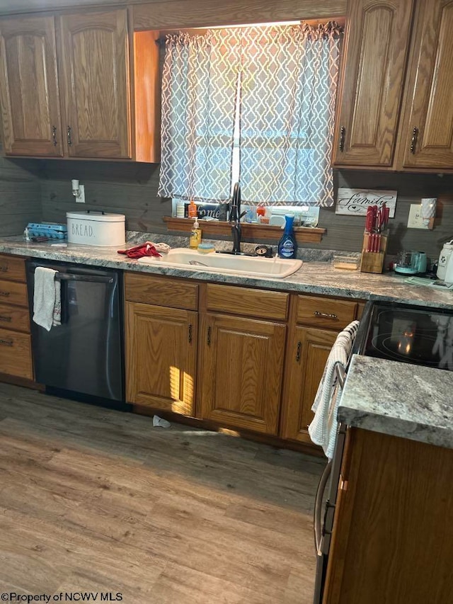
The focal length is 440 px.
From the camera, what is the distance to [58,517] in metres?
1.76

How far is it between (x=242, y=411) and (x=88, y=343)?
94 cm

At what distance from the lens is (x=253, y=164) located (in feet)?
8.20

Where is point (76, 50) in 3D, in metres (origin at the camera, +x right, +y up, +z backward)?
(-0.83, 1.38, -2.41)

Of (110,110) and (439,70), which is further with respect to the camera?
(110,110)

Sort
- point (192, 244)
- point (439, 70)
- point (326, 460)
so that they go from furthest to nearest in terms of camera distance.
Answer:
point (192, 244)
point (326, 460)
point (439, 70)

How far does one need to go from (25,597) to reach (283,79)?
2.52m

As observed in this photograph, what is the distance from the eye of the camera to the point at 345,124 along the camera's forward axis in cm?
204

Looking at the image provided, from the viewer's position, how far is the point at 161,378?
2.38 metres

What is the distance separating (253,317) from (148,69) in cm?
155

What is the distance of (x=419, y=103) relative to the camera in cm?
192

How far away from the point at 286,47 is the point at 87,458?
2.32m

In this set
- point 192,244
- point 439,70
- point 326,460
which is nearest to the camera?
point 439,70

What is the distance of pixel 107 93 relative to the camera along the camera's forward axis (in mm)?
2408

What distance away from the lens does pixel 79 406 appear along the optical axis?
2.62m

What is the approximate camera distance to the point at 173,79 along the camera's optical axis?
252cm

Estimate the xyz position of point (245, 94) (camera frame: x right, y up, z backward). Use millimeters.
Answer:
(103, 1142, -2408)

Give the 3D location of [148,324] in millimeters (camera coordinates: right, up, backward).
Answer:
(-410, -120, -2316)

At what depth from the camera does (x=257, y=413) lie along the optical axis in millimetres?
2221

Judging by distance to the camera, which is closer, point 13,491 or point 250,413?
point 13,491

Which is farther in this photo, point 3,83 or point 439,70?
point 3,83

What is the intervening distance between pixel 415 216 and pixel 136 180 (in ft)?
5.49

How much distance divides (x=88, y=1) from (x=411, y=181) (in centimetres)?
194
